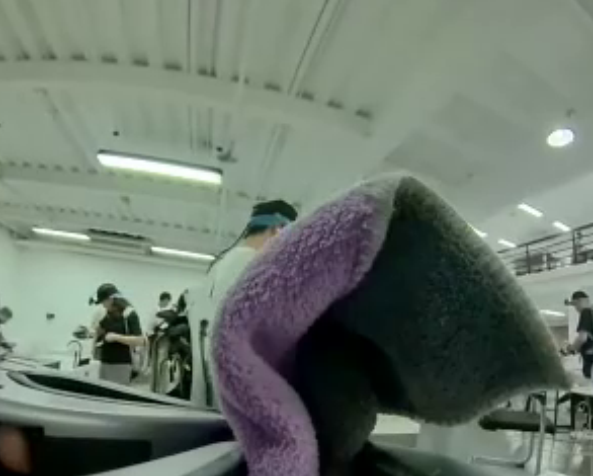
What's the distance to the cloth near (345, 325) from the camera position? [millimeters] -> The cloth near (345, 325) sits about 92 mm away.
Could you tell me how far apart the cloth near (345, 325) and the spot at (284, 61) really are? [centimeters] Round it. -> approx 222 cm
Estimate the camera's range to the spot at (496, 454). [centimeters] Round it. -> Looks like 182 cm.
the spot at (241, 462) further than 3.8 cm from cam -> yes
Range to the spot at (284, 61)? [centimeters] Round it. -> The camera is 195 cm from the spot at (284, 61).
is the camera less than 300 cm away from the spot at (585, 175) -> no
